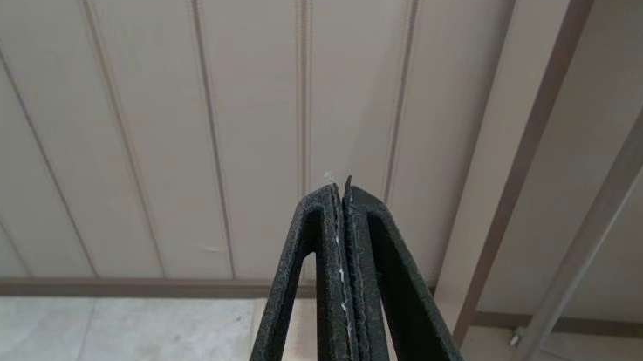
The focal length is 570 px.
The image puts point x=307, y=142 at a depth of 813 millimeters.
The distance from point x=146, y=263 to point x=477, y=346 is 602 millimeters.
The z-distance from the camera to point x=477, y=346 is 992 millimeters.
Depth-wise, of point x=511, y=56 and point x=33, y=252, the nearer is point x=511, y=56.
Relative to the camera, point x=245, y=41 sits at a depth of 705 millimeters.
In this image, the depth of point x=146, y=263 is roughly 997 millimeters.
